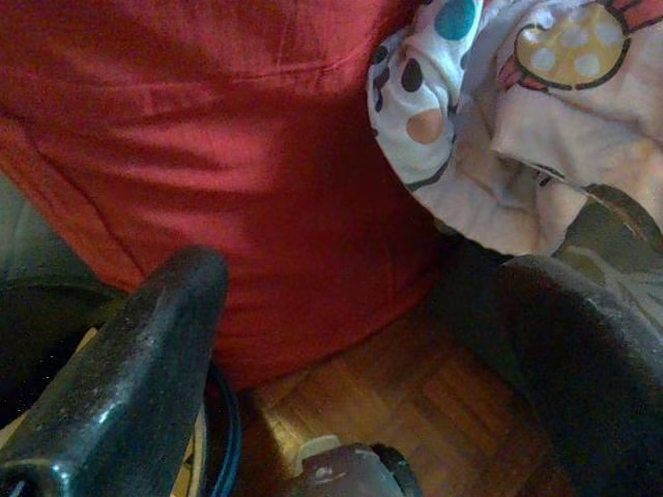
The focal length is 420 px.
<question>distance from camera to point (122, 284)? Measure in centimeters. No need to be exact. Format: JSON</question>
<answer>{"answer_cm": 28}</answer>
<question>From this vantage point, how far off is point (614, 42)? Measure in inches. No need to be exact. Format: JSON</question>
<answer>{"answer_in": 7}</answer>
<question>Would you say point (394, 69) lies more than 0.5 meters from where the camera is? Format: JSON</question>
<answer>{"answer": false}</answer>
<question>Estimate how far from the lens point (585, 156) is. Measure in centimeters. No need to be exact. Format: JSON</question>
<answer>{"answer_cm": 21}</answer>
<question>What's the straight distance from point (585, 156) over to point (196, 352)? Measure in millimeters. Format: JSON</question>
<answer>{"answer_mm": 209}</answer>
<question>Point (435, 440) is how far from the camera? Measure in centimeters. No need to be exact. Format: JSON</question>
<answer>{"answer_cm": 43}</answer>
